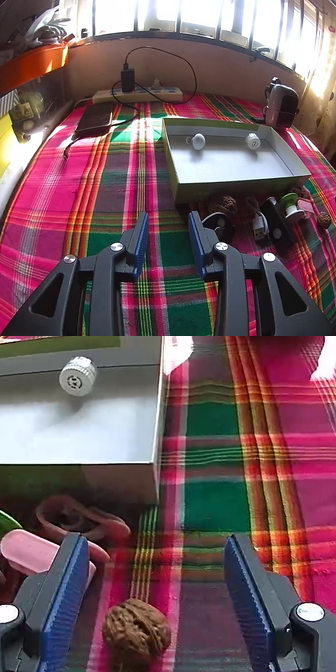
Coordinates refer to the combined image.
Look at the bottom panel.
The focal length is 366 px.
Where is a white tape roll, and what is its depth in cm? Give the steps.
Location: (77, 375)
Opposite edges: (72, 396), (83, 356)
Span in pixels = sqrt((83 - 72)^2 + (396 - 356)^2) = 41 px
Real span ≈ 3.2 cm
Distance = focal length * real span / span in pixels = 366 * 3.2 / 41 = 28.6 cm
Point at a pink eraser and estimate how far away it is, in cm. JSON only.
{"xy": [28, 549], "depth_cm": 16.6}
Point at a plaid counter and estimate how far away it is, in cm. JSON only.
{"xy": [334, 469], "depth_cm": 21.2}
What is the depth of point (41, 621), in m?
0.074
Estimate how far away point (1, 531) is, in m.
0.176
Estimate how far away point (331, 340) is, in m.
0.331
